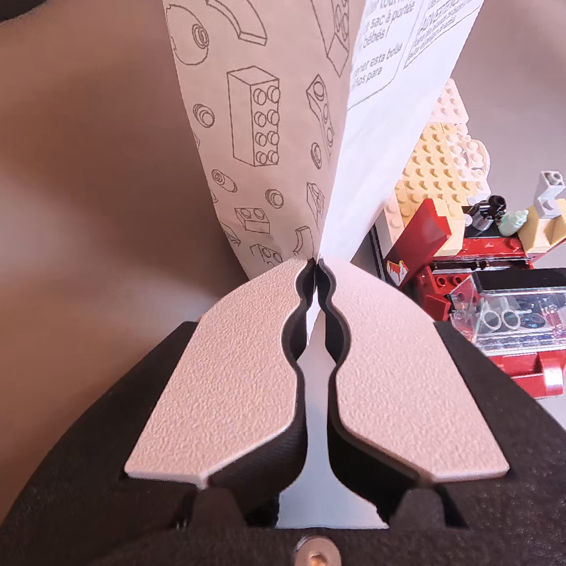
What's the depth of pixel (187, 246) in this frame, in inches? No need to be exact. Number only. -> 7
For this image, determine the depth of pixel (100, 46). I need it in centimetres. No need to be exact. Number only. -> 24
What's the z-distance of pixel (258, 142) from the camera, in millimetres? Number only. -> 119
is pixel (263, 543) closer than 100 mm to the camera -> Yes.
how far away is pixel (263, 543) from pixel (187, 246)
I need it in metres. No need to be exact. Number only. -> 0.15
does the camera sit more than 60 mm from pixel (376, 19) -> Yes.
